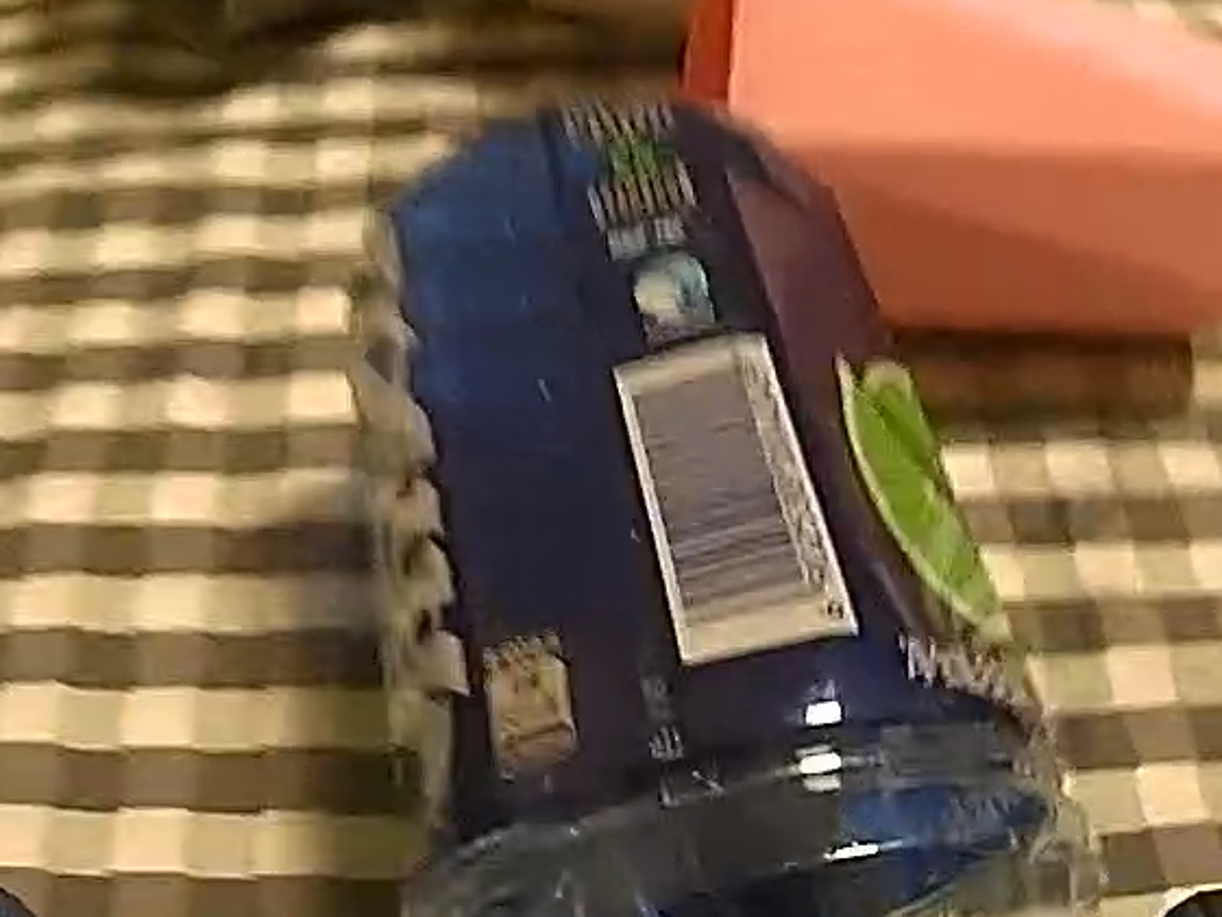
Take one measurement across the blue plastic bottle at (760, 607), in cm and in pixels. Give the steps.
Actual size ≈ 6.0 cm
Endpoints: (387, 642), (988, 586)
Size in the image = √((988 − 387)² + (642 − 586)²) = 604 px
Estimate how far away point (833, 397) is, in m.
0.13
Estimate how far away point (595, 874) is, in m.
0.11
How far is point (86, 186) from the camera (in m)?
0.24
